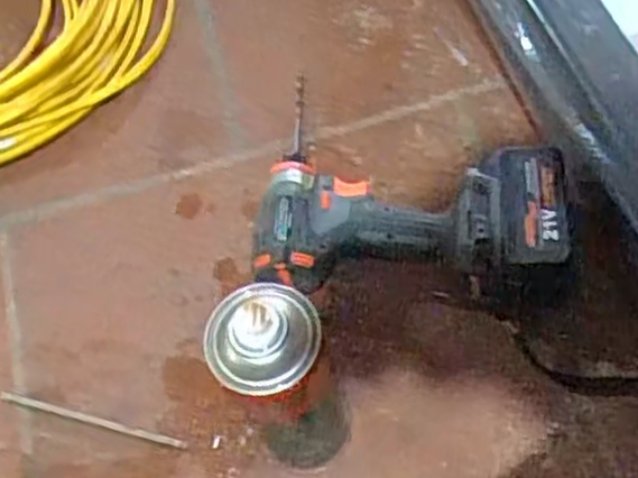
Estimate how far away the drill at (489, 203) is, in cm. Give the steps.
Edge pixels: (269, 174), (570, 257)
True size: about 24.2 cm
Apparent size = sqrt((570 - 269)^2 + (257 - 174)^2) = 312 px
Focal length: about 870 px
Depth = focal length * true size / apparent size = 870 * 24.2 / 312 = 67.5 cm
